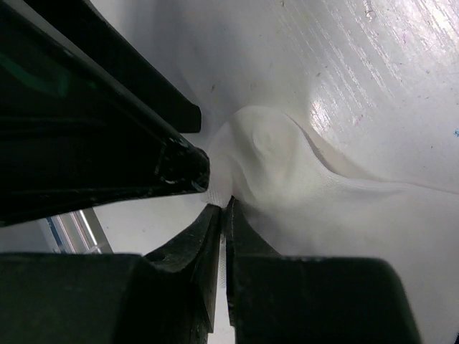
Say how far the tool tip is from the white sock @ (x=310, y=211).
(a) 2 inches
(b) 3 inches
(a)
